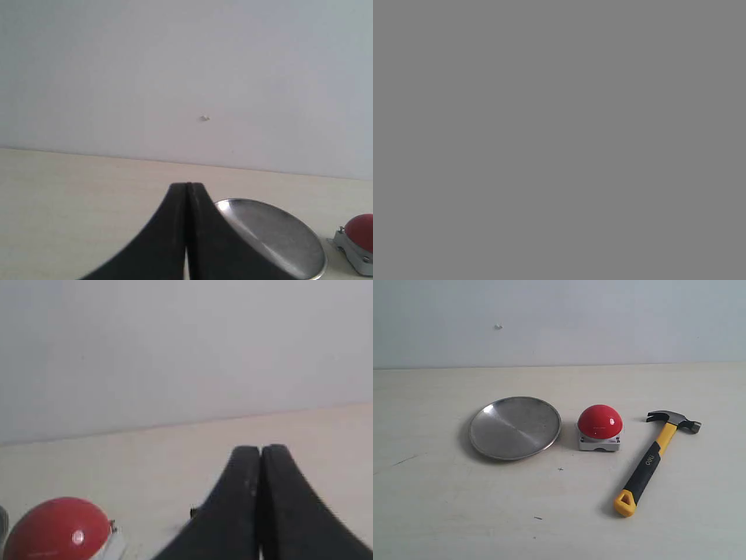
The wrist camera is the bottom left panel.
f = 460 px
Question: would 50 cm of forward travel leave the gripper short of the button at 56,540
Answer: no

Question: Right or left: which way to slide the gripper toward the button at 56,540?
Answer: left

